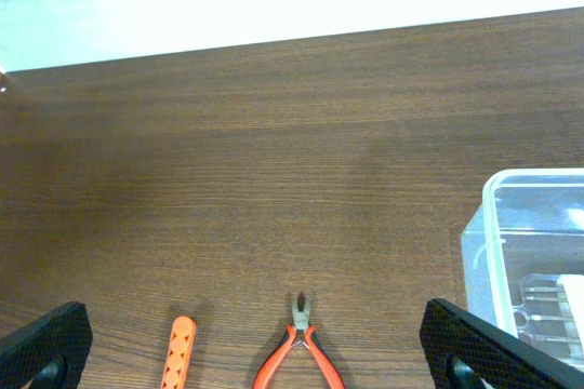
> Compute the depth of the red-black pliers at 302,329 in camera coordinates. [millimeters] Roughly is fine. Reply in plain English.
About 315 millimetres.
> How far should the end effector advance along its axis to be level with the container at 532,237? [millimeters] Roughly is fine. Reply in plain English.
196 millimetres more.
> Relative to the claw's center line in the wrist camera, how far up or down is the red-black pliers at 302,329? [millimeters] Roughly is fine. Reply in plain English.
Offset is 175 millimetres down.
> gripper has to go right for the red-black pliers at 302,329? True or false?
True
